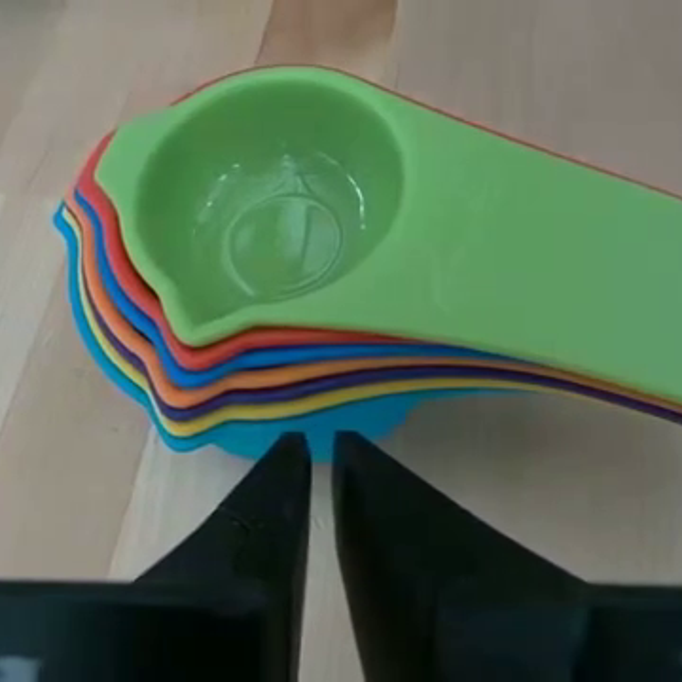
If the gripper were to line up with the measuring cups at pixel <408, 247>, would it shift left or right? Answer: right
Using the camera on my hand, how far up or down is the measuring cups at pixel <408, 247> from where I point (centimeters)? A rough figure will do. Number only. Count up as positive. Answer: 4
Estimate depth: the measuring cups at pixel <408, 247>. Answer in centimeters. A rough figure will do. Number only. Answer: 10
